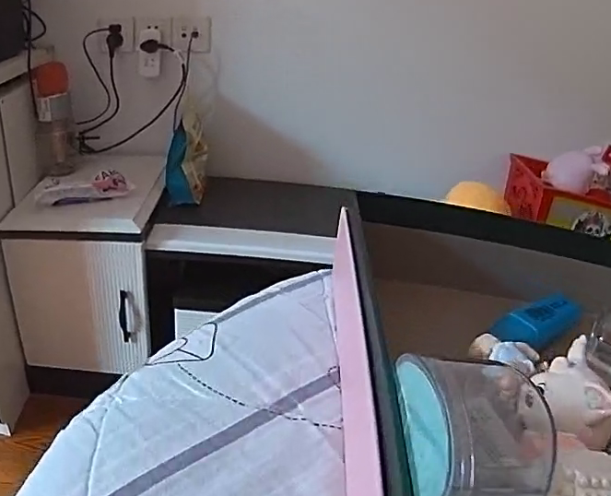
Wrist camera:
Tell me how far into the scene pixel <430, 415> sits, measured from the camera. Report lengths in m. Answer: 0.141 m
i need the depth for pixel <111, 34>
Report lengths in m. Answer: 1.194 m
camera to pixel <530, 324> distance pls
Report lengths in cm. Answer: 29.8 cm
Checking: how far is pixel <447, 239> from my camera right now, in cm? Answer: 33.9 cm
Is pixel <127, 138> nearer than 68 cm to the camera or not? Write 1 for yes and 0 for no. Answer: 0
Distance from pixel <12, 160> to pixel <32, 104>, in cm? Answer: 15.4 cm
